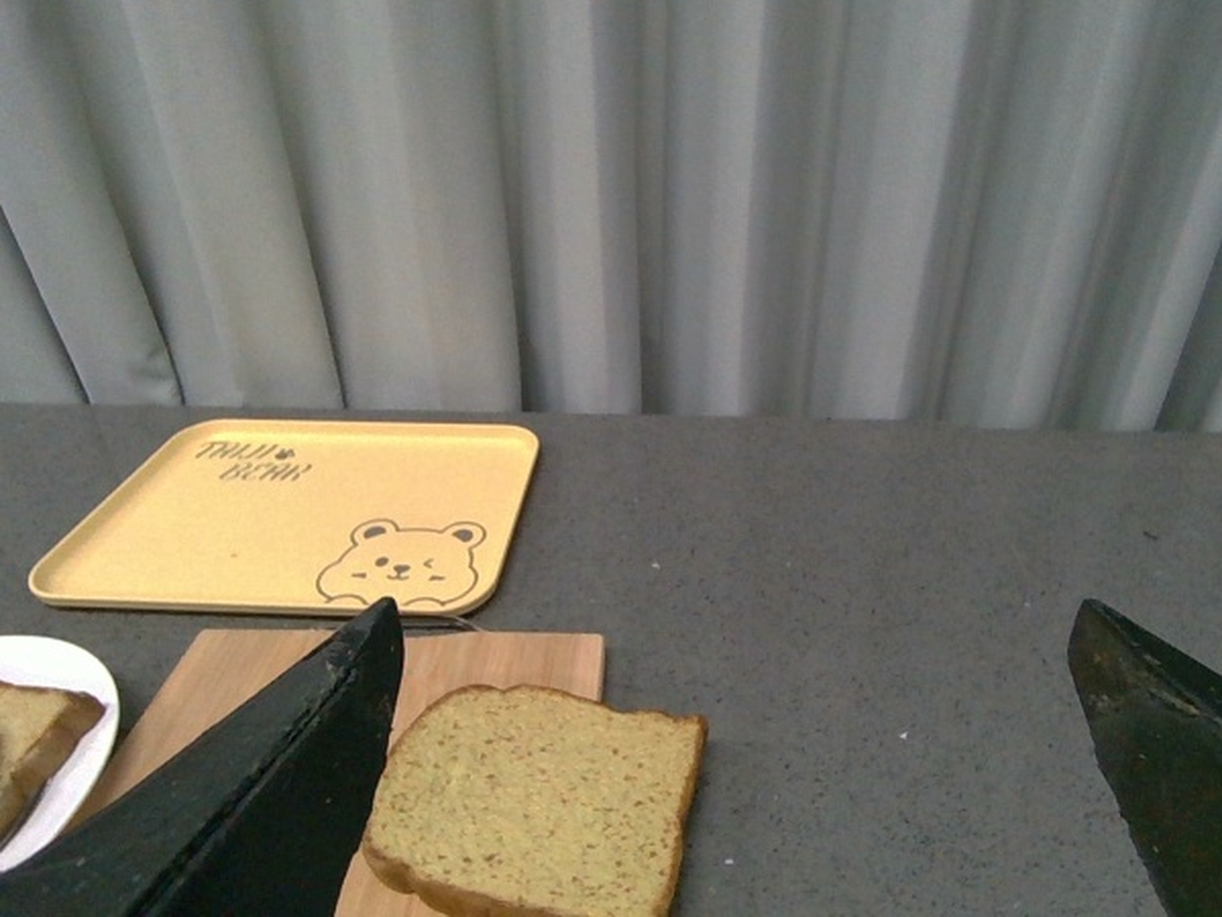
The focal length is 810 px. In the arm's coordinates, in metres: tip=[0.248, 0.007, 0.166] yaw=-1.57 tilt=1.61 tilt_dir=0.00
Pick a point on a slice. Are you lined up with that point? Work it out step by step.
Slice: pixel (526, 799)
Spot straight below the gripper: below the picture
Error right in the picture ~ -0.071 m
Error up in the picture ~ 0.165 m
Picture right, in the arm's axes = (cos(yaw), sin(yaw)) = (cos(-1.57), sin(-1.57)) = (0.001, -1.000)
Picture up, in the arm's axes = (-sin(yaw), cos(yaw)) = (1.000, 0.001)
Move = error right * picture right + error up * picture up = -0.071 * (0.001, -1.000) + 0.165 * (1.000, 0.001) = (0.165, 0.071) m
Goal = tip + move = (0.248, 0.007) + (0.165, 0.071) = (0.413, 0.078) m
Distance to move = sqrt(0.165**2 + 0.071**2) = 0.180 m
Lined up (within 0.02 m)? 0.180 >= 0.02, so no
